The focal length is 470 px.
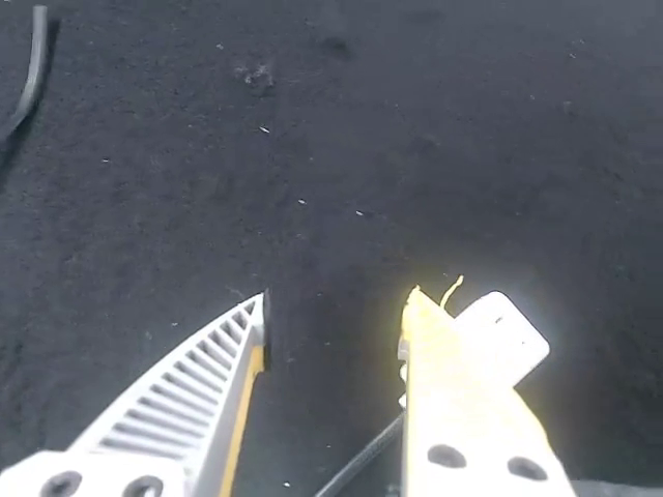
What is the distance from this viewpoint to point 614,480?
0.177 meters

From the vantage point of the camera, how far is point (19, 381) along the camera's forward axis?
0.579ft

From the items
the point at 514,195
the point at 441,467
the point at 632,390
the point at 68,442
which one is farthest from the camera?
the point at 514,195

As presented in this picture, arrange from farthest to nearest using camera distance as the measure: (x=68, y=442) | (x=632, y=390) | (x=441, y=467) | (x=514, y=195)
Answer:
(x=514, y=195) > (x=632, y=390) > (x=68, y=442) > (x=441, y=467)

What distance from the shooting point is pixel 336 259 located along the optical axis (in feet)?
0.691

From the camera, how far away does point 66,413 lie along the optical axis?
0.567 feet

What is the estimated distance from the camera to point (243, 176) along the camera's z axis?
0.227 metres

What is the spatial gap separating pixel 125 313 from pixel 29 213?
6.8cm

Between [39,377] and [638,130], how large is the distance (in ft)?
1.024

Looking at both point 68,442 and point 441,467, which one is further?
point 68,442

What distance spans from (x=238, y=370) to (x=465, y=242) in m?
0.151

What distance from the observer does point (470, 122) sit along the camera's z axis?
9.96 inches

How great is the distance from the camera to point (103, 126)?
0.771ft

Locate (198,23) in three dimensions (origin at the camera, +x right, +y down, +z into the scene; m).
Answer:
(-0.070, -0.126, 0.273)

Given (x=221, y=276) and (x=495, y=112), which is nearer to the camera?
(x=221, y=276)

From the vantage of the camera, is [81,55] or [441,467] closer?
[441,467]

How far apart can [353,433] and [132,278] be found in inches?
4.34

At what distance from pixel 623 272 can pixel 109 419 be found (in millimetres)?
223

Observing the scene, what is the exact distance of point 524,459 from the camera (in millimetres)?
72

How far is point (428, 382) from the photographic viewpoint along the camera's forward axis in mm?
87

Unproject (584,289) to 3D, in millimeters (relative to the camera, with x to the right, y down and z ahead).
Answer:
(119, 21, 213)

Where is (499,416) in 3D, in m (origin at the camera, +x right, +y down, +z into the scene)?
(0.030, 0.029, 0.079)

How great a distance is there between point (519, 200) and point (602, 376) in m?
0.087
